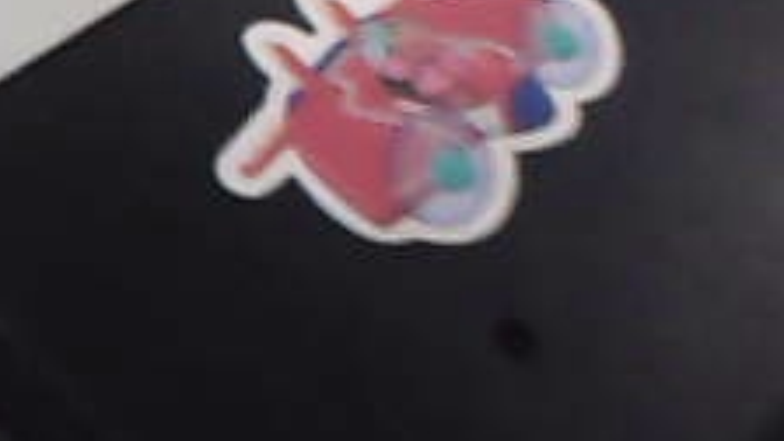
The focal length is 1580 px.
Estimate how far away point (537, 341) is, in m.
0.153
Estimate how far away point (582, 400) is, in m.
0.151
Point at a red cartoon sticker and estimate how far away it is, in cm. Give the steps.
Position in the image: (411, 92)
Endpoints: (261, 68), (573, 132)
Span in the image = √((573 - 261)² + (132 - 68)²) = 318 px
True span ≈ 3.4 cm
Depth = focal length · true span / span in the image = 1580 · 3.4 / 318 = 16.9 cm
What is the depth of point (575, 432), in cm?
14.9
